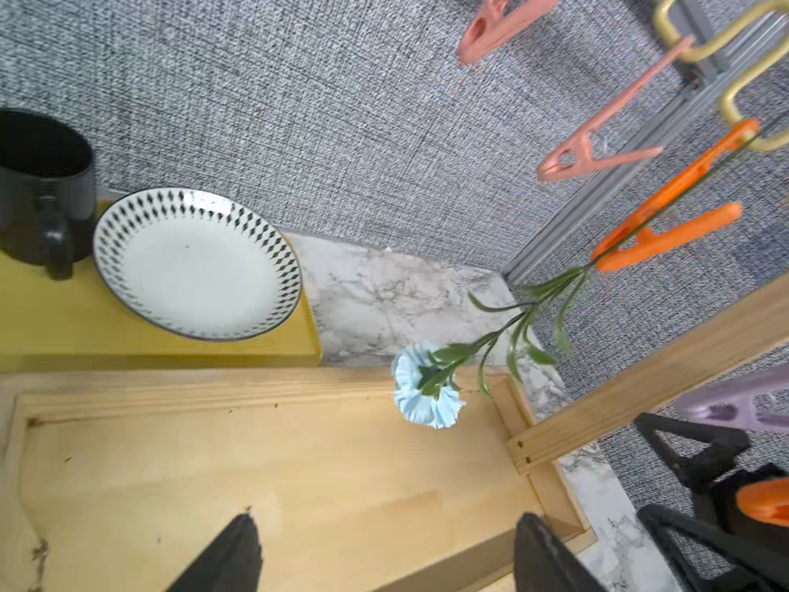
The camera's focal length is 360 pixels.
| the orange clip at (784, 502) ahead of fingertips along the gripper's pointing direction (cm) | 8.3 |
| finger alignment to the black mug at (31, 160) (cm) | 30.6 to the left, then 6.6 up |
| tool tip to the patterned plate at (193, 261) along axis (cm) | 33.6 |
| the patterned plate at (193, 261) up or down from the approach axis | down |
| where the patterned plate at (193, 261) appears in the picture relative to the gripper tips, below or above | above |
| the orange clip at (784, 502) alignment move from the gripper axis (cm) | 24.0 to the right, then 9.5 down |
